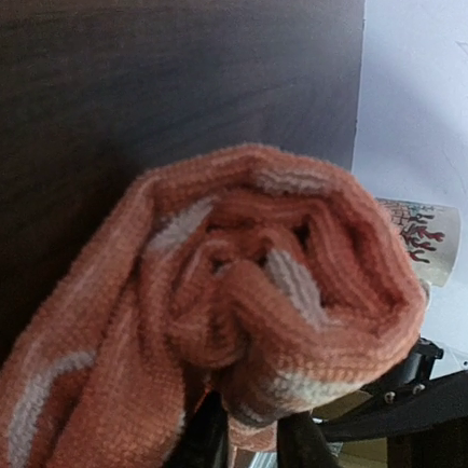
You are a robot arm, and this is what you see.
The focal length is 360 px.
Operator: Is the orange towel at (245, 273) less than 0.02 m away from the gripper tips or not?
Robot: nope
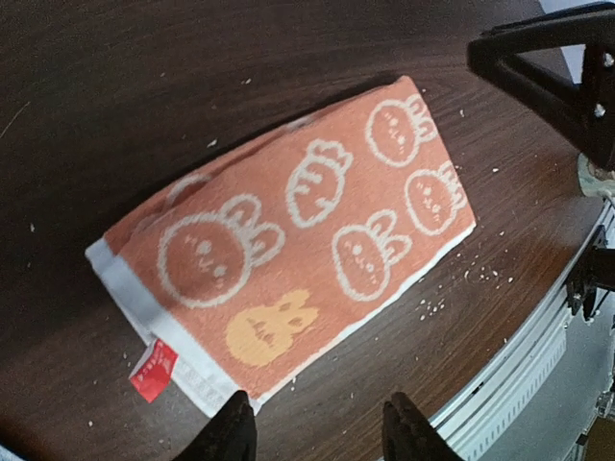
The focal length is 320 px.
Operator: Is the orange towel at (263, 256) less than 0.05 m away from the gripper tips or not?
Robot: nope
